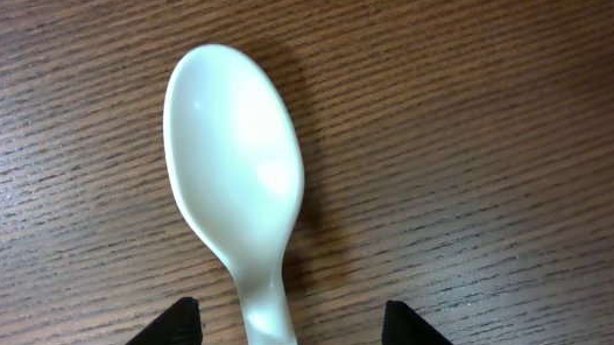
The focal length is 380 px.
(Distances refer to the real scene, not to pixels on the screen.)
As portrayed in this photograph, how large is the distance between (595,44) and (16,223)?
0.166 meters

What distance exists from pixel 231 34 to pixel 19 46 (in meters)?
0.053

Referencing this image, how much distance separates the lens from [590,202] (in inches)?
4.52

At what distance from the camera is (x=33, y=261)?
0.336 feet

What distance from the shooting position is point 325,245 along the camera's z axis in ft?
0.359

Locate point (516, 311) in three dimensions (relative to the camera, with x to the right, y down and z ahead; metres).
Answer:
(0.066, 0.044, 0.120)

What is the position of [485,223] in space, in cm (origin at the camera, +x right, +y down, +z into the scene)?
(5.2, 1.5, 11.3)

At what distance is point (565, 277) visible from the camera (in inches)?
4.69

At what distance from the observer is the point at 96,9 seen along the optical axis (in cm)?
9.2

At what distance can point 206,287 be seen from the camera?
10.9cm

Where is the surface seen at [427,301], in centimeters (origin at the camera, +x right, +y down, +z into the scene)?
(3.7, 3.9, 11.6)

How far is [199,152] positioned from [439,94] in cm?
6.5

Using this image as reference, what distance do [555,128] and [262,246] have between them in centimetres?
8.8

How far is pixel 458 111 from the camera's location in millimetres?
106

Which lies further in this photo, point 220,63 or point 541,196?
point 541,196

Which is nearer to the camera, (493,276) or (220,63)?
(220,63)

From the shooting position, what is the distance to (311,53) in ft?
0.324

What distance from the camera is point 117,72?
0.312 feet

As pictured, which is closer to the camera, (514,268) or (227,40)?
(227,40)

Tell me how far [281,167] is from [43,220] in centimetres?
6.8
